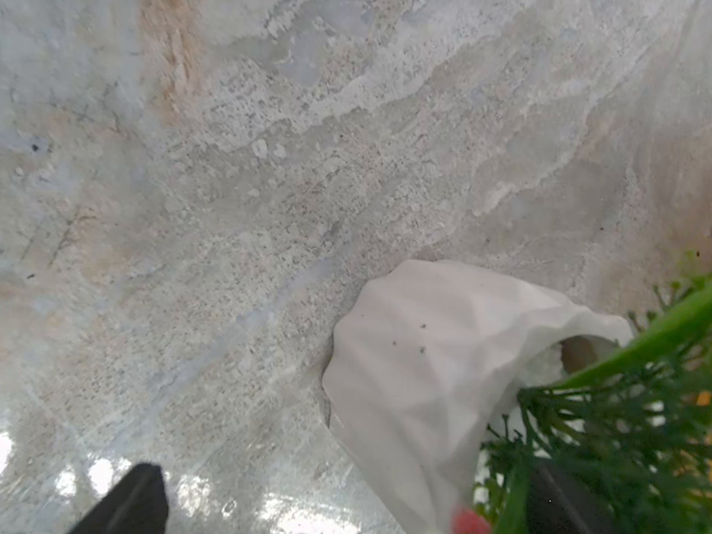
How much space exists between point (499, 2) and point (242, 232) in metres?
0.15

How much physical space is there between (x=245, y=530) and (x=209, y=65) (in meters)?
0.16

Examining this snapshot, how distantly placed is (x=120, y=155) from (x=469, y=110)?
14.0 cm

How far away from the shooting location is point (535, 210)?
0.747 ft

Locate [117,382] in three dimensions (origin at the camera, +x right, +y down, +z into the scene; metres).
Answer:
(-0.078, 0.034, 0.159)

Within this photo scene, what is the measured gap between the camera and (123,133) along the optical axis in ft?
0.48

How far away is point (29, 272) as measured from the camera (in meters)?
0.14

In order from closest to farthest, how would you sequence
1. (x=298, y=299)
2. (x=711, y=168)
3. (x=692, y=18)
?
(x=298, y=299)
(x=692, y=18)
(x=711, y=168)

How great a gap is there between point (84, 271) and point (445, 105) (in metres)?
0.15

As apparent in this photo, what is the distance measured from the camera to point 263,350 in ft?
0.59

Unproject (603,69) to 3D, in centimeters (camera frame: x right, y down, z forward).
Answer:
(12.6, -9.5, 23.5)

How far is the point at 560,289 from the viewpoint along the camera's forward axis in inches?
9.49

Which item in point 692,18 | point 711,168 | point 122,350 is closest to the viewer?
point 122,350

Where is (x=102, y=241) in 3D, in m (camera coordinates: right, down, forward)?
(-0.081, -0.008, 0.150)

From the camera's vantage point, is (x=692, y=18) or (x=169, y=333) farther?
(x=692, y=18)

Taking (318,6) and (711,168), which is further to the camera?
(711,168)

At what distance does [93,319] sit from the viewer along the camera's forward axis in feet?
0.50

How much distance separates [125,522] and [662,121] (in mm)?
297

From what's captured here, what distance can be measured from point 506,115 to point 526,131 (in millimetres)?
13

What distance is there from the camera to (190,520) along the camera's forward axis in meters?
0.18

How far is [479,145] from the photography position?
20.8 cm

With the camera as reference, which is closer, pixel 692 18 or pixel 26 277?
pixel 26 277

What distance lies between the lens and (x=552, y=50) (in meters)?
0.22
